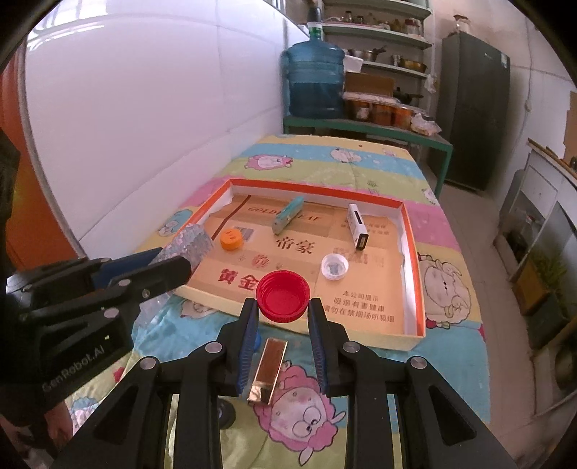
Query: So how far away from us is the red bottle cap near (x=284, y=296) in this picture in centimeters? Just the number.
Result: 12.8
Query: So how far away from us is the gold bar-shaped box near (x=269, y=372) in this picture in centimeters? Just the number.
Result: 16.2
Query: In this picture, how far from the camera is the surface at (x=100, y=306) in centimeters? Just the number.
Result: 7.1
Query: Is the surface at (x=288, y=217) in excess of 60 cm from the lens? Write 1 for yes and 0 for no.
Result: 0
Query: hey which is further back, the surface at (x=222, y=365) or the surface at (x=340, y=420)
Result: surface at (x=340, y=420)
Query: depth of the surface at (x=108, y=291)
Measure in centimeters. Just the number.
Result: 7.9
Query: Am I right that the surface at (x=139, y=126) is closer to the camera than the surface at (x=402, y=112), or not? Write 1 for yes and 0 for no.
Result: 1
